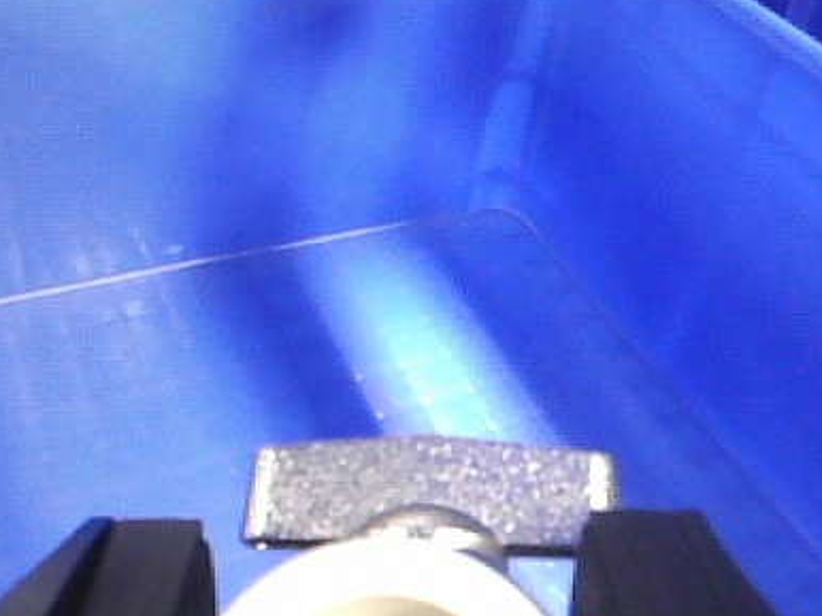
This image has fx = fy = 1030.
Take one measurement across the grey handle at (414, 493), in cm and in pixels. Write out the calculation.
Actual span: about 4.4 cm
Opposite edges: (251, 487), (615, 501)
Apparent span = sqrt((615 - 251)^2 + (501 - 487)^2) = 364 px
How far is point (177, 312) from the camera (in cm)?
44.8
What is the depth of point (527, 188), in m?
0.516
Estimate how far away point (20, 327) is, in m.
0.431
